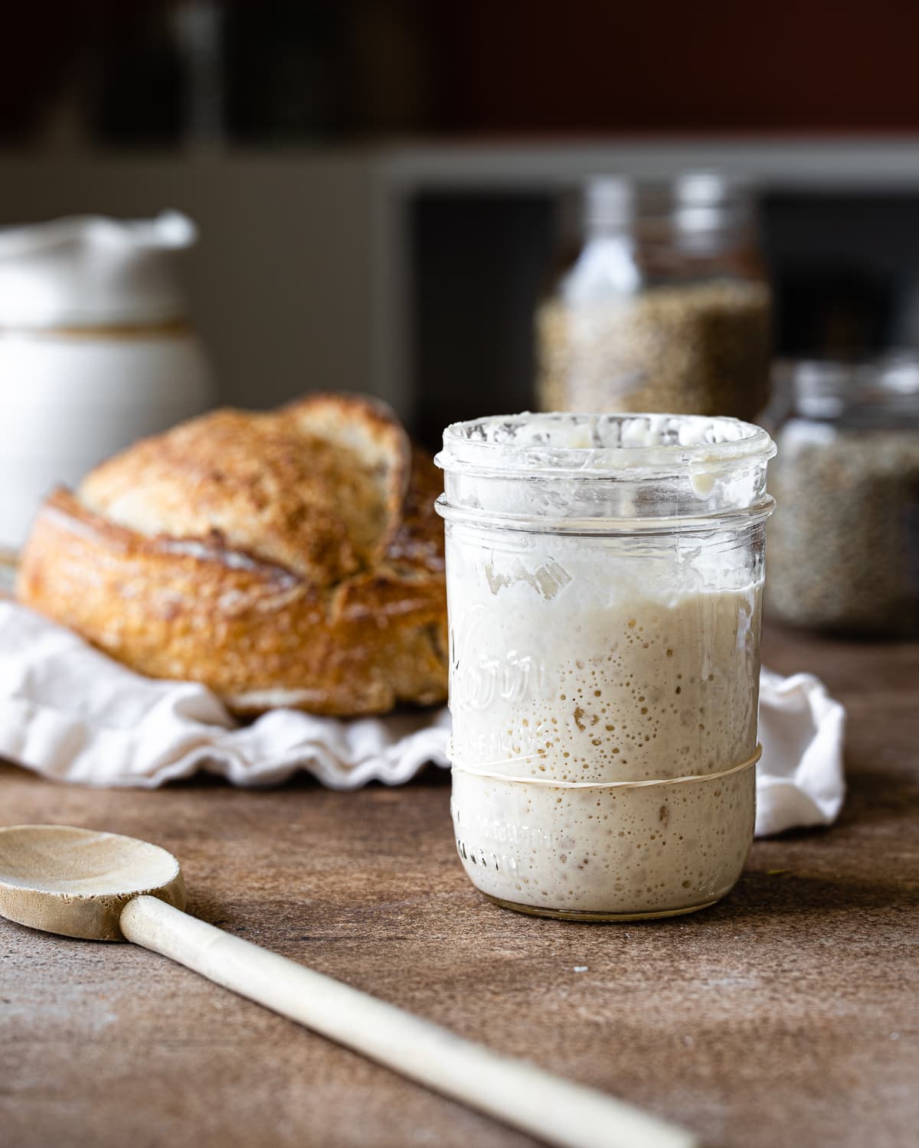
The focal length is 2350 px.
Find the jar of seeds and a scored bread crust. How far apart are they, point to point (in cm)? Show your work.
Jar of seeds: pixel (657, 303), depth ≈ 96.0 cm
Scored bread crust: pixel (257, 560), depth ≈ 76.6 cm
Gap in the image plane ≈ 18.1 cm
Depth gap = 96.0 - 76.6 = 19.4 cm
Straight-line distance = sqrt(gap in the image plane^2 + depth gap^2) = sqrt(18.1^2 + 19.4^2) = 26.5 cm
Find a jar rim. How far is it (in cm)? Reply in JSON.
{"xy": [600, 445], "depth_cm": 66.4}
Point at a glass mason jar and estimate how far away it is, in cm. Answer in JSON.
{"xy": [603, 656], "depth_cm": 60.5}
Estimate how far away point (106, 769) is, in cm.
73.8
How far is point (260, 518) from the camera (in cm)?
77.8
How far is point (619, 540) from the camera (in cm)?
60.6
